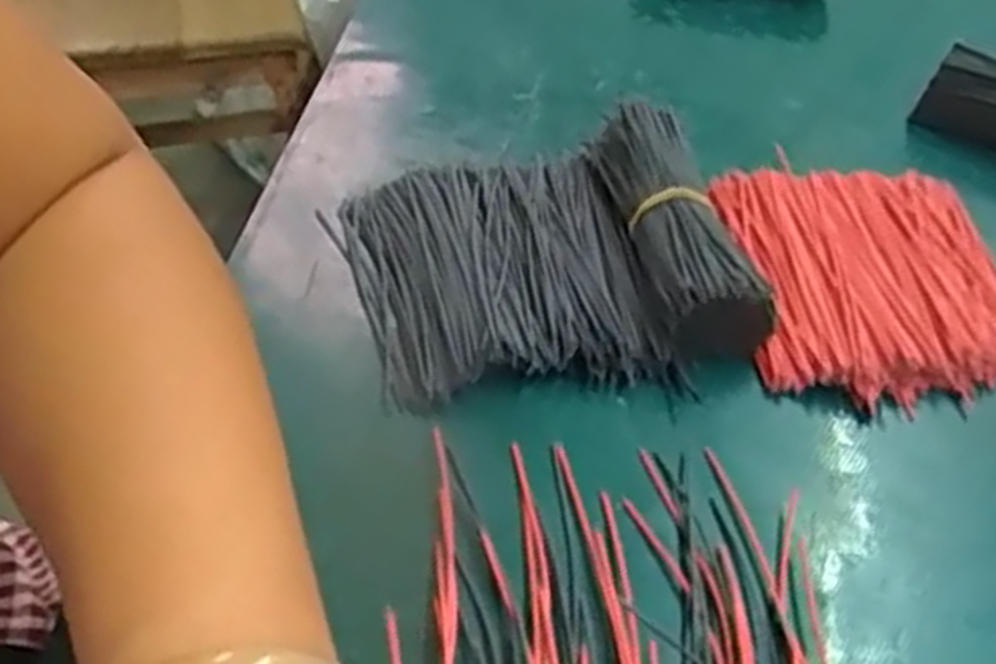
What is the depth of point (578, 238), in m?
0.390
